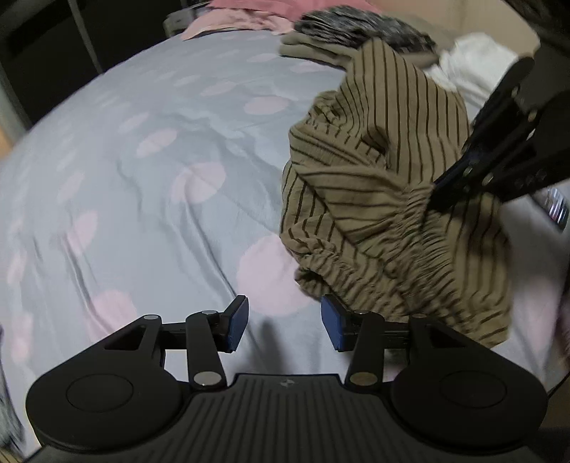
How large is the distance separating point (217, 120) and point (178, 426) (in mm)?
380

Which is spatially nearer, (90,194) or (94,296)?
(94,296)

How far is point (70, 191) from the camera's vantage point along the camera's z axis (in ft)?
1.04

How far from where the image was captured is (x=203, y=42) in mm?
738

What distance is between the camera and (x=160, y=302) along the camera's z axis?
0.20 m

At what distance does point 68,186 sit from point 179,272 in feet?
1.06

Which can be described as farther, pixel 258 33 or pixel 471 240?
pixel 258 33

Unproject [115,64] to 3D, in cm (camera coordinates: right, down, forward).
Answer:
(-134.6, -133.9, 139.6)

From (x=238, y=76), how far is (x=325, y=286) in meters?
0.46

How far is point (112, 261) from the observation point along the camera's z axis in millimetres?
227

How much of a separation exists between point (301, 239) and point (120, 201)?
23.7 centimetres

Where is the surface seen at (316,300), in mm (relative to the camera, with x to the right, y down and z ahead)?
(20, 46, 189)

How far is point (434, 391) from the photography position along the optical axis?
4.8cm

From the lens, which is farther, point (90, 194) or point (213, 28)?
point (213, 28)

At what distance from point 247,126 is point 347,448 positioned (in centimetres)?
35.0

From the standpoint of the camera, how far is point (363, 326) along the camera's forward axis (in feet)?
0.30

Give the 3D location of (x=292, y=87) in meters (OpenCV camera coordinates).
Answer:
(0.006, -0.243, 0.386)

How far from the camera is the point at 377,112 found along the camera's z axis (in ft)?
0.72

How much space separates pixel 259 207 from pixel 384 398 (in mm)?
208

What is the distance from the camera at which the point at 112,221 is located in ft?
0.85

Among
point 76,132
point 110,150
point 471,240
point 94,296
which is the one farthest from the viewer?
point 76,132

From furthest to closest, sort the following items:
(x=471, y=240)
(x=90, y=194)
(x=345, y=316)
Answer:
(x=90, y=194), (x=471, y=240), (x=345, y=316)

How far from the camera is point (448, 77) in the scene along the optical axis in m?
0.37
